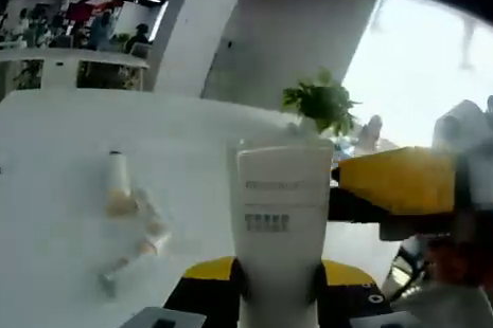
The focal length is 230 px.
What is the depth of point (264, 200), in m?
0.092
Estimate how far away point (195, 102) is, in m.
1.058
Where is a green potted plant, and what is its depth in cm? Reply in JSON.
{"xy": [323, 101], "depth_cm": 100.3}
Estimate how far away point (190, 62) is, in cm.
244.3
